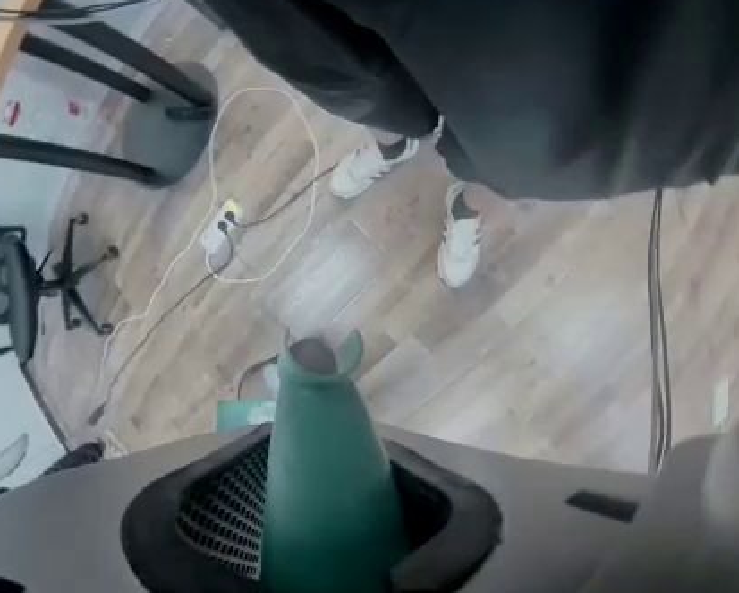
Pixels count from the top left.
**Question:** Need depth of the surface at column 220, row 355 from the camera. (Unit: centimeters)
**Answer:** It's about 89.0 cm away.

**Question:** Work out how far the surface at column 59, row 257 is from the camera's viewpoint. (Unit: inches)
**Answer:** Looks like 36.9 in.

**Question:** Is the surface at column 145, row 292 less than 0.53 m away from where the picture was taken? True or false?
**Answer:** False

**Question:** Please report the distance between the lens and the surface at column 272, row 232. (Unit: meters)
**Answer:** It's 0.807 m away.

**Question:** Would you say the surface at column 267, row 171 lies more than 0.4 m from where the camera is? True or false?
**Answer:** True

